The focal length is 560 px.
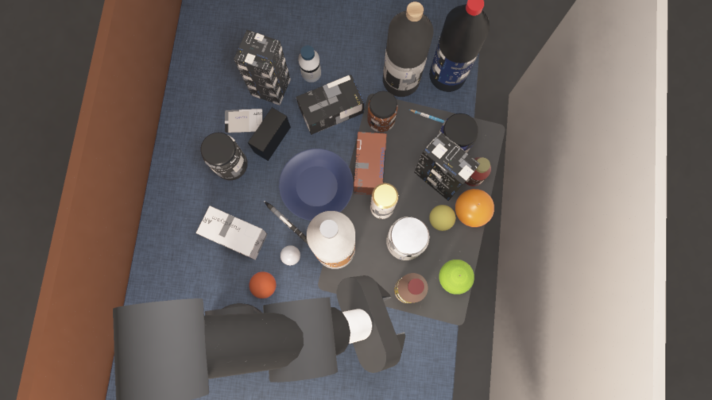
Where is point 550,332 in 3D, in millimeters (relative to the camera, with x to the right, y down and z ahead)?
(507, 348, 1461)

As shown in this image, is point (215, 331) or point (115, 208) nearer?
point (215, 331)

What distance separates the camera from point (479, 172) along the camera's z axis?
3.873 ft

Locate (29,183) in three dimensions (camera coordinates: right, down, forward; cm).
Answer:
(-125.7, -6.3, 215.4)

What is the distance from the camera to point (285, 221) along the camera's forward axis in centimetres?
123.8

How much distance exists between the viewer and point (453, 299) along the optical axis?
1215 millimetres

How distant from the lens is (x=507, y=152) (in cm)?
214.7

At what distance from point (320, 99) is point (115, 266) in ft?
1.837

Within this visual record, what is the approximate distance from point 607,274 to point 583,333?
16.9 centimetres

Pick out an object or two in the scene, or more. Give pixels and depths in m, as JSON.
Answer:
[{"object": "bottle", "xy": [479, 172], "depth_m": 1.181}, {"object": "jar", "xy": [382, 111], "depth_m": 1.191}, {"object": "ball", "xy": [290, 255], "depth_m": 1.192}]

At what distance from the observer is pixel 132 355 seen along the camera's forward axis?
576mm

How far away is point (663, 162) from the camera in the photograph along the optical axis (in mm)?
1018

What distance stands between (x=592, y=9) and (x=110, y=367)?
142.3 centimetres

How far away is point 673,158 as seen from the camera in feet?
7.145

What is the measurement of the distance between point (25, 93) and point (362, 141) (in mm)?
1705

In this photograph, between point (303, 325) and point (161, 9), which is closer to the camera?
point (303, 325)

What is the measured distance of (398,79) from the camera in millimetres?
1215

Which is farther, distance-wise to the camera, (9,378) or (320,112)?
(9,378)
